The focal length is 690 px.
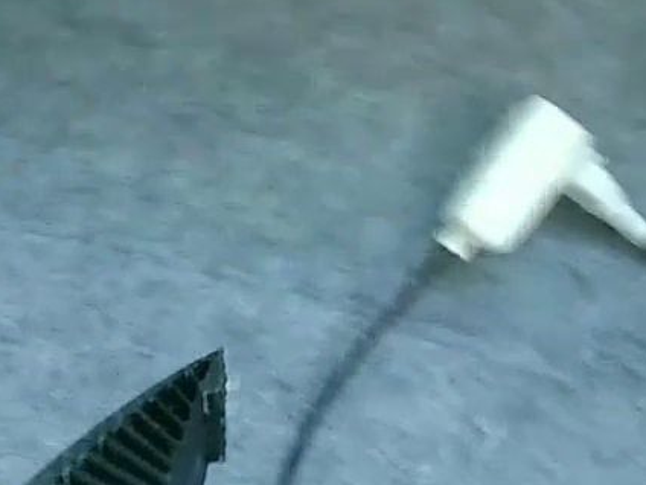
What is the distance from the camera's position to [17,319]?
0.888 ft

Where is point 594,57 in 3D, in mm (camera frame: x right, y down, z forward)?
(95, -65, 256)

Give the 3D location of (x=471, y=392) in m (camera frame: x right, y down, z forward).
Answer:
(0.053, 0.054, 0.250)

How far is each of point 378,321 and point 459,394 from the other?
0.04 m

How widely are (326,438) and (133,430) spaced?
159 millimetres

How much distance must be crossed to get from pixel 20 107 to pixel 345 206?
14.0cm

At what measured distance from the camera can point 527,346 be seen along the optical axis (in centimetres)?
24.9

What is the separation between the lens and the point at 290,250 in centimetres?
26.1

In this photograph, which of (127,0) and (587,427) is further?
(127,0)

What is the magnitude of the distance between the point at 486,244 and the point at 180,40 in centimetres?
14.2

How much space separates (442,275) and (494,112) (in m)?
0.06

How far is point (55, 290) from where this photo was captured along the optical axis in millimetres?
270

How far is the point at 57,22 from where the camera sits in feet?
0.91

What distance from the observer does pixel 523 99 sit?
0.843ft

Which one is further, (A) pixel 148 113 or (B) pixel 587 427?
(A) pixel 148 113

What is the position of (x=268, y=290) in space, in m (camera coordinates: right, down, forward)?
(-0.021, 0.018, 0.261)

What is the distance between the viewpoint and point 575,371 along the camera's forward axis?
24.7cm

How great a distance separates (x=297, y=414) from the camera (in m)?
0.26

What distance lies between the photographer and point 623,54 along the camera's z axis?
25.5cm

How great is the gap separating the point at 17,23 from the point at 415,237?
184mm
